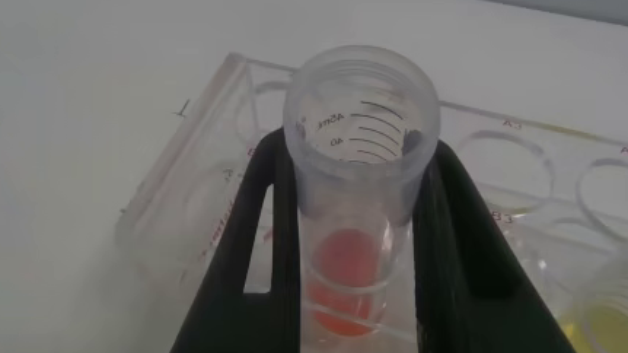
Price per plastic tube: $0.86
Operator: How far is it from the rack at (214, 177) over to the red tube at (357, 191)?
Robot: Best guess: 0.144 m.
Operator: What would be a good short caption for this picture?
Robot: Gripper around a plastic tube at a clear rack
Operator: Who is nearer to the camera, the rack at (214, 177) or the red tube at (357, 191)?
Robot: That would be the red tube.
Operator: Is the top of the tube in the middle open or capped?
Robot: Open
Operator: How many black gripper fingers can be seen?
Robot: Two
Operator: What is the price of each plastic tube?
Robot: $0.86
